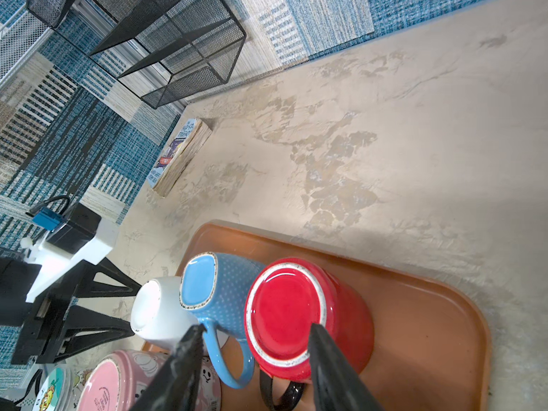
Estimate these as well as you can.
closest between the red mug near (284, 310) and point (115, 95): red mug near (284, 310)
farther from viewpoint point (375, 27) vs point (146, 71): point (146, 71)
range delta point (414, 18) minus point (330, 315) (inches): 8.8
3D distance between point (428, 168) and point (330, 315) (inches): 7.5
Euclidean the red mug near (284, 310)–point (414, 18) (inches): 18.0
point (428, 168) depth value (inches): 10.4
depth reading for point (114, 133) (inches): 26.7
3D distance between point (115, 95) and point (114, 133) (inches): 4.1
